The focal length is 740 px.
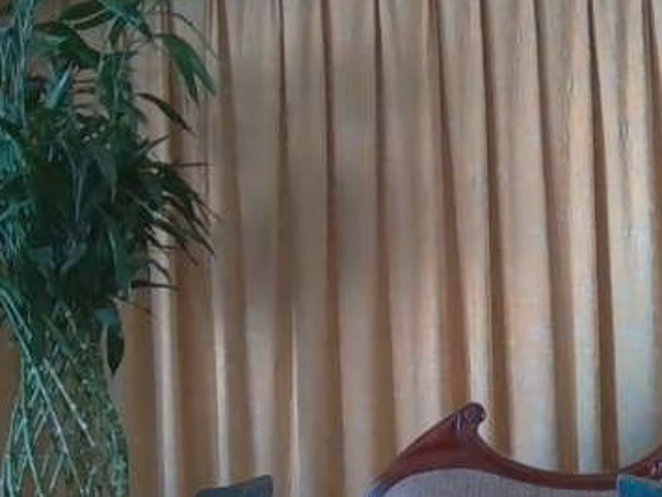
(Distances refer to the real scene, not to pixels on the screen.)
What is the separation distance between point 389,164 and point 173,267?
81.2cm

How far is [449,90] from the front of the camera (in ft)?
8.07

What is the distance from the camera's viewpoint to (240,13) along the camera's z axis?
2626 mm

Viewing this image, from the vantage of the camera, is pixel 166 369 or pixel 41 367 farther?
pixel 166 369

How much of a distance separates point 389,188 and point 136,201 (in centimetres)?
91.6

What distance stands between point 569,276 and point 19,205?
1.58 m

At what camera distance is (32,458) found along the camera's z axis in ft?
5.88

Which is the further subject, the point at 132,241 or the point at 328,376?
the point at 328,376

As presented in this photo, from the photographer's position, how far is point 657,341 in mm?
2217

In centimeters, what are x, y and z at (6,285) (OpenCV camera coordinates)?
(-78.1, 9.5, 186.0)

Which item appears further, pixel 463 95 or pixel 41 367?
pixel 463 95

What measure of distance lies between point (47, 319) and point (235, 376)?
771 millimetres

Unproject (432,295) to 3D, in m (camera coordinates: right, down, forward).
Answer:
(0.335, 0.154, 2.388)

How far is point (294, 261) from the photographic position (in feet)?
8.21

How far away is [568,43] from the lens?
94.35 inches

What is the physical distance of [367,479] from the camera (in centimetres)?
235.9

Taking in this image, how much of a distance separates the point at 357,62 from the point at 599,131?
83.3 cm

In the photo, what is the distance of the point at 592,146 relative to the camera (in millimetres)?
2342

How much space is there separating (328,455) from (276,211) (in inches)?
33.08

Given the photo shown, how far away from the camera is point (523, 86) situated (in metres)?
2.41

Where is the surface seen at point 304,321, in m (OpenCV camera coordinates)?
(-0.087, 0.247, 2.479)
